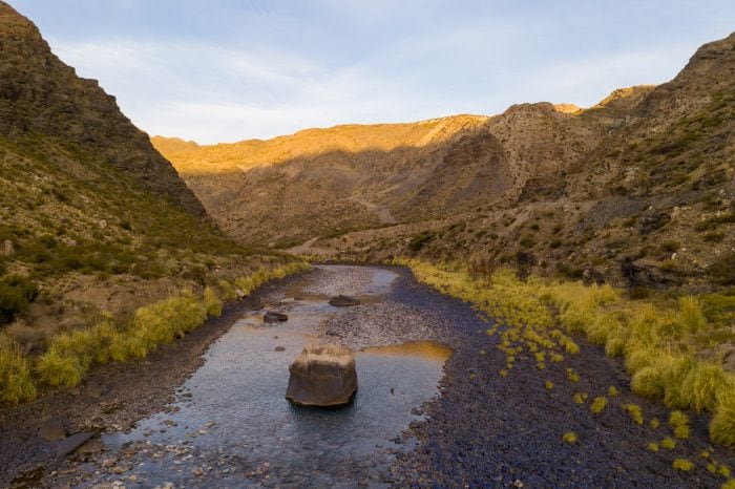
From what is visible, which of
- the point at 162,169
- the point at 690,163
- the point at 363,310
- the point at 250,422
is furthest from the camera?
the point at 162,169

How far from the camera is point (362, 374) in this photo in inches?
769

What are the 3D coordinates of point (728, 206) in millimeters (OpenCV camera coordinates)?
(24434, -2596, 30750)

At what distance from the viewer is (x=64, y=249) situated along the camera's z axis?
29.4 m

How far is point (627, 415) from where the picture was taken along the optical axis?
13992 millimetres

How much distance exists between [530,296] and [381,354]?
57.1 ft

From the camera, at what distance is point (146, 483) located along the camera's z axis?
426 inches

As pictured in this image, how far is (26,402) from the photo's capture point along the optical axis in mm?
14852

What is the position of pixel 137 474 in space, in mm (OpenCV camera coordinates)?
(-5680, 5680, 11188)

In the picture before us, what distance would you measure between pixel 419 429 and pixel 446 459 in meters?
1.88

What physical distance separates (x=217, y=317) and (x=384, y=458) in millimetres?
21077

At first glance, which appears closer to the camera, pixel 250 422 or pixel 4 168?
pixel 250 422

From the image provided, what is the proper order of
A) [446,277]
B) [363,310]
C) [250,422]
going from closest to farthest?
[250,422] → [363,310] → [446,277]

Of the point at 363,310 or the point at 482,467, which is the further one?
the point at 363,310

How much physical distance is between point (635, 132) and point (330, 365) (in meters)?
68.2

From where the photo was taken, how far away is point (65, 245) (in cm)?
3058

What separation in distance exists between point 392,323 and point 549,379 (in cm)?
1353

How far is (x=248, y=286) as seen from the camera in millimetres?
42438

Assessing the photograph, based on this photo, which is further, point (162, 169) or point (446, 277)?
point (162, 169)

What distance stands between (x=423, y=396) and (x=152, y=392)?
10010mm

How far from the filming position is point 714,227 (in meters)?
29.2

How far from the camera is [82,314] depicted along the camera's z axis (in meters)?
21.5

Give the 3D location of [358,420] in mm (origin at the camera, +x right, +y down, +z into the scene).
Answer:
(-291, 5727, 14781)
